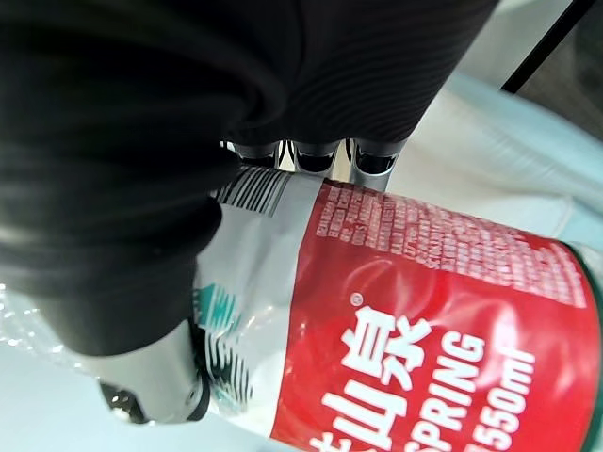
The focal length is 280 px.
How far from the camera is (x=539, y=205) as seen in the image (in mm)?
385

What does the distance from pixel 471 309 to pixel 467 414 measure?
0.076 feet

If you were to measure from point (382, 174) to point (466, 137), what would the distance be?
314 millimetres

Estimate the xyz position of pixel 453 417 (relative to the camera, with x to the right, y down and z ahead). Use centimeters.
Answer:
(3.6, 4.0, 6.4)

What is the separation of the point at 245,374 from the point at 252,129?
6.3 centimetres

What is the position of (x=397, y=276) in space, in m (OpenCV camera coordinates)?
(0.025, 0.009, 0.069)

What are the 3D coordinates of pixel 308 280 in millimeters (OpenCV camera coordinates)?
(4, 10, 71)

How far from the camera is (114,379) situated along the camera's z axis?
0.065m

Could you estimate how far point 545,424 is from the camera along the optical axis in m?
0.061

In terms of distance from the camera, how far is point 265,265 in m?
0.073

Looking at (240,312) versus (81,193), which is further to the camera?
(240,312)

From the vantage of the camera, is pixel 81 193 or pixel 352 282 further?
pixel 352 282

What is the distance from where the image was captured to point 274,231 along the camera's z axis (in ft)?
0.250

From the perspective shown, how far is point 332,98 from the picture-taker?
61mm

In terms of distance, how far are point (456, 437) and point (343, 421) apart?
0.025 m

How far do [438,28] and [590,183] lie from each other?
0.480m

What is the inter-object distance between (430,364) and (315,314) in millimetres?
28

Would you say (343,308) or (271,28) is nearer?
(271,28)

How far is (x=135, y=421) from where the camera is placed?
0.074 metres

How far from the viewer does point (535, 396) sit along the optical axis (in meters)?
0.061

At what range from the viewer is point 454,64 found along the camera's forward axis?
0.057m
